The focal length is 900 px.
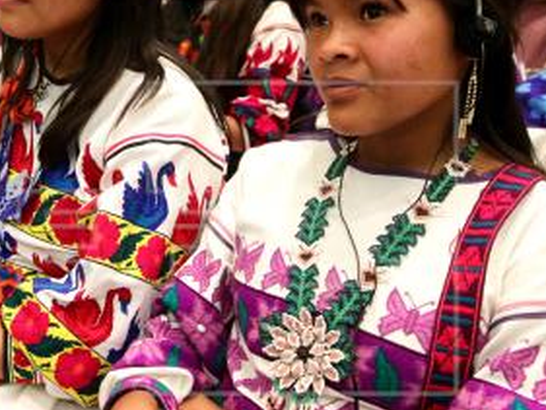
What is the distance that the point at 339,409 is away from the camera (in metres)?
1.04

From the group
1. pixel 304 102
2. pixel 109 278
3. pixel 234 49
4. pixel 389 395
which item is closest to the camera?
pixel 389 395

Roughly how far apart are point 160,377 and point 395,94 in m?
0.43

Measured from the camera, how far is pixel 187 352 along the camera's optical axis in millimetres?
1141

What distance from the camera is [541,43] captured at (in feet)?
12.5

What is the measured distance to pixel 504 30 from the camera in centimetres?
107

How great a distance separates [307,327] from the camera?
3.42 ft

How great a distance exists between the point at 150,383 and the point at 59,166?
1.58 feet

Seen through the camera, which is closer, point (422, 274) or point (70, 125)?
point (422, 274)

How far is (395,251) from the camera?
1.04 meters

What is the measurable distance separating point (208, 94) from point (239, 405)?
57cm

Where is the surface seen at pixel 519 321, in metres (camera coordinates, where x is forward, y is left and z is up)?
(0.94, -0.25, -0.12)

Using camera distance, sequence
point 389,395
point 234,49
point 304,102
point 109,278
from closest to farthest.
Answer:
point 389,395 < point 109,278 < point 304,102 < point 234,49

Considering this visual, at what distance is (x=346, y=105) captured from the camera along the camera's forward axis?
1045 millimetres

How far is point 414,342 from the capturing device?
0.99m

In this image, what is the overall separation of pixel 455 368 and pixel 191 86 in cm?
66

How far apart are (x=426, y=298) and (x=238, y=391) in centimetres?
27

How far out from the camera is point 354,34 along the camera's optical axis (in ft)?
3.39

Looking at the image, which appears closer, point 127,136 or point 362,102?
point 362,102

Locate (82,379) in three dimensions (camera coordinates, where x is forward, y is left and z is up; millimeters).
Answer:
(1221, 262, -241)

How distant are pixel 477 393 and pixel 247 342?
0.30 metres

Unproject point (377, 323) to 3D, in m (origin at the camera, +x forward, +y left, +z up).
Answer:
(1.02, -0.12, -0.13)

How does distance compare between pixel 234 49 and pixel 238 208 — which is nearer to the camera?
pixel 238 208
